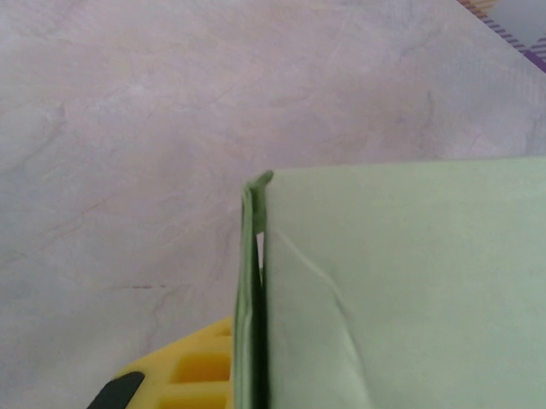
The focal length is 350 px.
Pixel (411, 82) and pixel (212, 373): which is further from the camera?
Pixel (411, 82) is further away.

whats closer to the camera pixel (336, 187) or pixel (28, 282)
Pixel (336, 187) is in front.

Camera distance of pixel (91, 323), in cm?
17.9 centimeters, roughly.

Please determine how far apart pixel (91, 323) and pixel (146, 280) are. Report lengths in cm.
Around 3.5 centimeters.

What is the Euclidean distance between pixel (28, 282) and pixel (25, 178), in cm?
My estimate is 6.5 centimeters.

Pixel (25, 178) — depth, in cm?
Estimated at 20.5 centimeters.

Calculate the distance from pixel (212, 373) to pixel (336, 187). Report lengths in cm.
roughly 4.6 centimeters

